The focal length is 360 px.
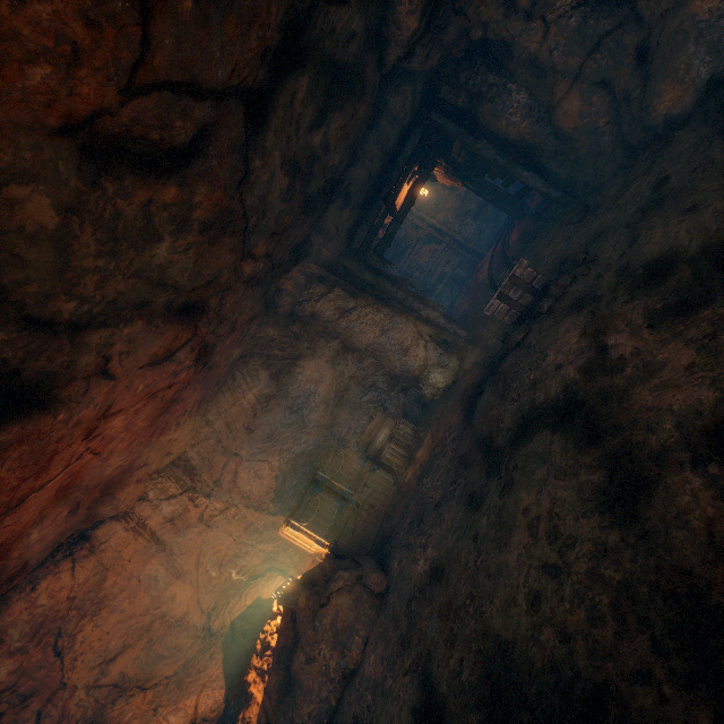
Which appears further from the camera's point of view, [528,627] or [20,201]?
[528,627]

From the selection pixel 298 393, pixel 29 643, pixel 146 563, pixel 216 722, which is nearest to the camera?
pixel 29 643

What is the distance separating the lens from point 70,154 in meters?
2.54

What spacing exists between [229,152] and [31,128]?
6.87ft

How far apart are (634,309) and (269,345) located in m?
7.96

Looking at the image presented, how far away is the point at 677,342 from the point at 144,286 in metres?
5.59

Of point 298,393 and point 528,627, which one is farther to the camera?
point 298,393

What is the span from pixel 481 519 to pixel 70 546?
292 inches

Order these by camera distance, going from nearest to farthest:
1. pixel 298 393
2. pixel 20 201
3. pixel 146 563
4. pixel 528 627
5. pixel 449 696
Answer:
pixel 20 201 < pixel 528 627 < pixel 449 696 < pixel 146 563 < pixel 298 393

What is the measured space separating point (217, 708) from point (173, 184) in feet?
30.0

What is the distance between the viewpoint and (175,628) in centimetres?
838

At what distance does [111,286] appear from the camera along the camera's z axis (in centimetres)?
387

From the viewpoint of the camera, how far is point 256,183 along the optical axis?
5.07 meters

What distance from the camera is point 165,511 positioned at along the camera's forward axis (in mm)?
8461

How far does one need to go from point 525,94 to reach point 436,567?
31.7ft

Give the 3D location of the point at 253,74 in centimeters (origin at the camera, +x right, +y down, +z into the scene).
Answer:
(-107, -284, 357)

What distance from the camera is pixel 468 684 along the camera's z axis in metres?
3.19

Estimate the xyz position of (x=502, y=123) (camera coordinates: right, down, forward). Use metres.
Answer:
(3.32, -5.62, 8.54)

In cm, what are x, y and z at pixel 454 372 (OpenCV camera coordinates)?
(242, 28, 950)

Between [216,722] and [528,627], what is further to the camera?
[216,722]

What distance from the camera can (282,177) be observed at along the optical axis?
18.9ft

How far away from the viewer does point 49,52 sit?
2010 mm

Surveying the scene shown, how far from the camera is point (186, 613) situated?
27.6 feet
